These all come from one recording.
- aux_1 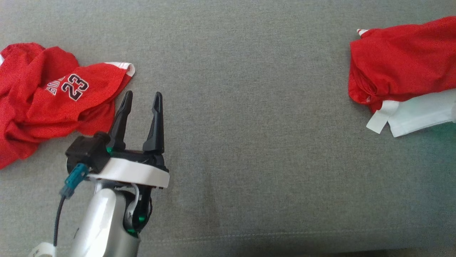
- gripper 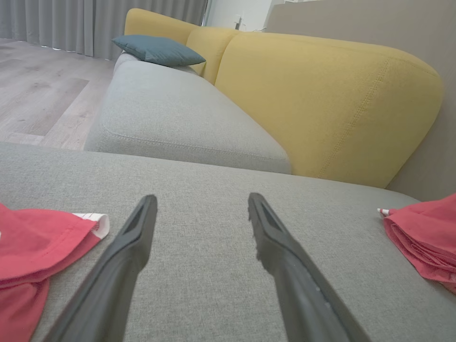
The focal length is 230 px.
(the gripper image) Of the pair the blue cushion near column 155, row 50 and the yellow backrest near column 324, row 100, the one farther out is the blue cushion.
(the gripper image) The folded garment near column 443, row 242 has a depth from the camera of 32.4 cm.
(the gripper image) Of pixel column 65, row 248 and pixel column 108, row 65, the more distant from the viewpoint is pixel column 108, row 65.
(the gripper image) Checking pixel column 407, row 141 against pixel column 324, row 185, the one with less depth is pixel column 324, row 185.
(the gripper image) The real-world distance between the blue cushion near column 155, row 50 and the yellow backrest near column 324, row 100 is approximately 116.9 cm.
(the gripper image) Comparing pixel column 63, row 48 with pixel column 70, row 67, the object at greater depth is pixel column 63, row 48.
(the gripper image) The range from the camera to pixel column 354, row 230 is 34.3 cm.
